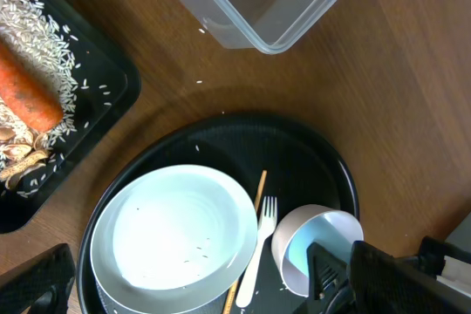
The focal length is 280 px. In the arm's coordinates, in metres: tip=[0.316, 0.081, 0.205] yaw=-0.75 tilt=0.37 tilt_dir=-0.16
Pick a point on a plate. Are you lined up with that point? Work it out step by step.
Plate: at (173, 241)
Going straight down, the gripper lands at: (149, 140)
Error right in the picture ≈ 0.022 m
Error up in the picture ≈ -0.120 m
Picture right, in the arm's axes = (cos(yaw), sin(yaw)) = (cos(-0.75), sin(-0.75)) = (0.732, -0.682)
Picture up, in the arm's axes = (-sin(yaw), cos(yaw)) = (0.682, 0.732)
Move = error right × picture right + error up × picture up = 0.022 × (0.732, -0.682) + (-0.120) × (0.682, 0.732) = (-0.066, -0.103) m
New position = tip + move = (0.316, 0.081) + (-0.066, -0.103) = (0.250, -0.022) m
Length of the move = √((-0.066)² + (-0.103)²) = 0.122 m
Lined up (within 0.02 m)? 0.122 ≥ 0.02, so no
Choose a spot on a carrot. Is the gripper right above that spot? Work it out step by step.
Carrot: at (31, 103)
Going straight down, the gripper lands at: (149, 140)
Error right in the picture ≈ -0.095 m
Error up in the picture ≈ 0.042 m
Picture right, in the arm's axes = (cos(yaw), sin(yaw)) = (cos(-0.75), sin(-0.75)) = (0.732, -0.682)
Picture up, in the arm's axes = (-sin(yaw), cos(yaw)) = (0.682, 0.732)
Move = error right × picture right + error up × picture up = -0.095 × (0.732, -0.682) + 0.042 × (0.682, 0.732) = (-0.041, 0.096) m
New position = tip + move = (0.316, 0.081) + (-0.041, 0.096) = (0.275, 0.177) m
Length of the move = √((-0.041)² + 0.096²) = 0.104 m
Lined up (within 0.02 m)? 0.104 ≥ 0.02, so no
